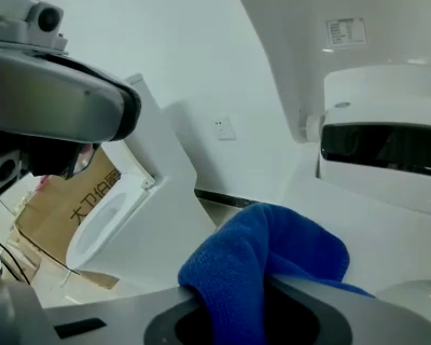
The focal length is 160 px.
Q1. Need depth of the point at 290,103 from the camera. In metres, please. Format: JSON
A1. {"estimate_m": 0.194}

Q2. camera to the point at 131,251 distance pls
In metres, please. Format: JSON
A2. {"estimate_m": 0.503}

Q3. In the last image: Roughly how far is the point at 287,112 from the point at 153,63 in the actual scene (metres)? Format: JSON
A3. {"estimate_m": 0.587}

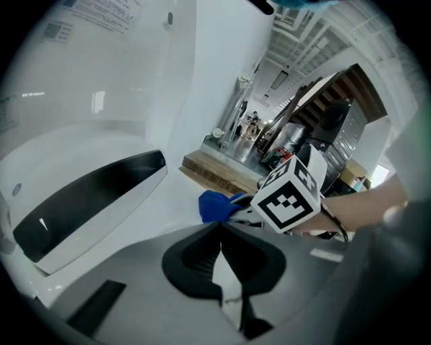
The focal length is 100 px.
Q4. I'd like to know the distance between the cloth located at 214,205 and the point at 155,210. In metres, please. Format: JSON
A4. {"estimate_m": 0.121}

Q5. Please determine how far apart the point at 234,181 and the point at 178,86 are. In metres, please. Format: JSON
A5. {"estimate_m": 0.909}

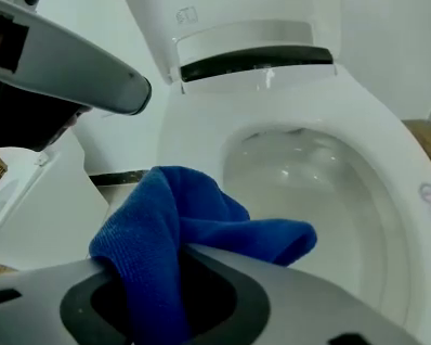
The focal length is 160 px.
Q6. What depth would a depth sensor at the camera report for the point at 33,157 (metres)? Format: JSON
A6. {"estimate_m": 0.339}

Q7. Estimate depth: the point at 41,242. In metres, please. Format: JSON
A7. {"estimate_m": 0.316}

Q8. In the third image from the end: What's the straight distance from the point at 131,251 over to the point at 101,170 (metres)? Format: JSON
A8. {"estimate_m": 0.536}

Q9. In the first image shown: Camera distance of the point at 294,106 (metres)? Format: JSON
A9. {"estimate_m": 0.198}

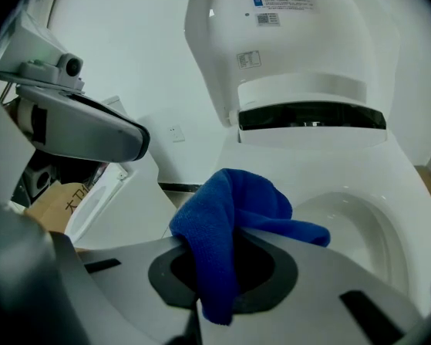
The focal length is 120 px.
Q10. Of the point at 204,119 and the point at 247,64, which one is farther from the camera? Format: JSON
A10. {"estimate": "point at 204,119"}

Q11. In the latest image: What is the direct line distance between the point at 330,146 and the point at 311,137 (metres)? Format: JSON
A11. {"estimate_m": 0.039}

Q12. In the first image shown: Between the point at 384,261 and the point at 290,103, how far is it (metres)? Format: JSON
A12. {"estimate_m": 0.211}

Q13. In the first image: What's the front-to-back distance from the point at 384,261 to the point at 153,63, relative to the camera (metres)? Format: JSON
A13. {"estimate_m": 0.473}

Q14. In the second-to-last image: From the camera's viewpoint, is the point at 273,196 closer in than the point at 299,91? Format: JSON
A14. {"estimate": false}

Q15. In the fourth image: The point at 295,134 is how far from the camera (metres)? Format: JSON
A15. {"estimate_m": 0.153}

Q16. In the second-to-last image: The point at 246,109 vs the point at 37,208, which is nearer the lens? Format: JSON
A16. {"estimate": "point at 246,109"}

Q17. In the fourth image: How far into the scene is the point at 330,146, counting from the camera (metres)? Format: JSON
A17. {"estimate_m": 0.132}

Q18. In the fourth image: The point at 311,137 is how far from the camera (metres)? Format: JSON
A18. {"estimate_m": 0.143}

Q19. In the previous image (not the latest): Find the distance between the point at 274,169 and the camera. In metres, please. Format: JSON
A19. {"estimate_m": 0.403}

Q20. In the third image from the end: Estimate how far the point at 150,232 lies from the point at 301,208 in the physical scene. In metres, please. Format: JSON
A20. {"estimate_m": 0.238}

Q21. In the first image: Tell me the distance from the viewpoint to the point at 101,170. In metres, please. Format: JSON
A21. {"estimate_m": 0.831}

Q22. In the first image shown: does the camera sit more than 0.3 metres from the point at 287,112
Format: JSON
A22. {"estimate": false}

